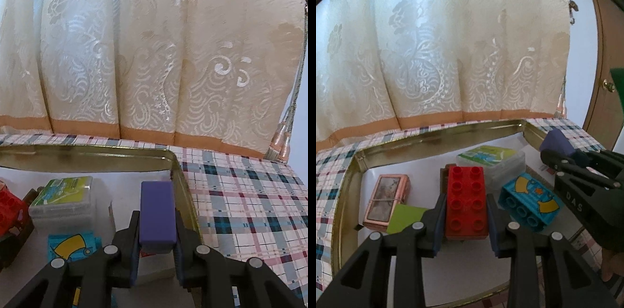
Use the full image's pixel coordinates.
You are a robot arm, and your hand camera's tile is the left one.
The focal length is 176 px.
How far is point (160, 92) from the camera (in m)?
0.257
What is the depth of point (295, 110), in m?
0.288
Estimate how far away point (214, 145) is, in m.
0.313
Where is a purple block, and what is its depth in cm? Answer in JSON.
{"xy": [157, 214], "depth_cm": 9.4}
